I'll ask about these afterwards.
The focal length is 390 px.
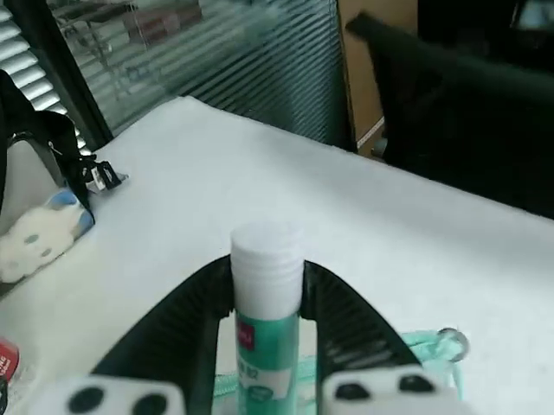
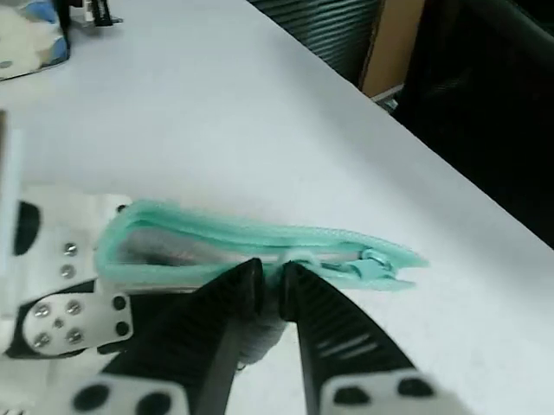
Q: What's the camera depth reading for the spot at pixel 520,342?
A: Approx. 0.39 m.
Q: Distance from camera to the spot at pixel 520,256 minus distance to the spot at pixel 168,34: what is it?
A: Approx. -0.09 m.
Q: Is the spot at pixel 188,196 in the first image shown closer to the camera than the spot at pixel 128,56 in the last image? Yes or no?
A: No.
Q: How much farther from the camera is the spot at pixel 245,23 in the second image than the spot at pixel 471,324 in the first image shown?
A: 0.18 m.
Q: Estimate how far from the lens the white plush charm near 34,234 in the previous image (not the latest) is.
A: Approx. 0.49 m.
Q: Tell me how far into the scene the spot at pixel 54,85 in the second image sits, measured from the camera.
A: Approx. 0.44 m.
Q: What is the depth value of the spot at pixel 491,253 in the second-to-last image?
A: Approx. 0.46 m.
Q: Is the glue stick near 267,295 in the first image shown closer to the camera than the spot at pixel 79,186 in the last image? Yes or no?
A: Yes.
